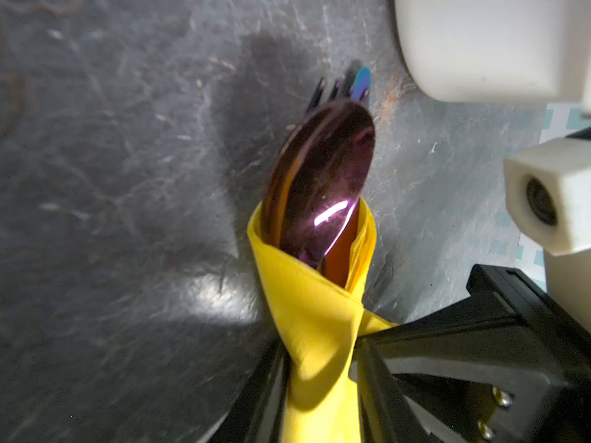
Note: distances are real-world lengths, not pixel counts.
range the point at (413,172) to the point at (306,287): 9.6 cm
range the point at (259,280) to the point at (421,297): 14.5 cm
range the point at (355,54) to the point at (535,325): 13.1 cm
